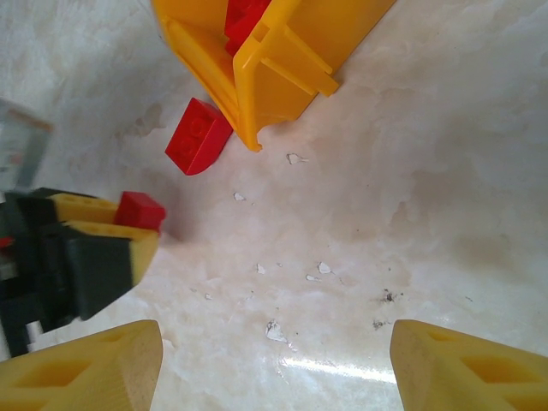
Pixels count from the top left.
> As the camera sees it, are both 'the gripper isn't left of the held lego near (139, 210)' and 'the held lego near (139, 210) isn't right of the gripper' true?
yes
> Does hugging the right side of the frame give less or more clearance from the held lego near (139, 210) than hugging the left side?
more
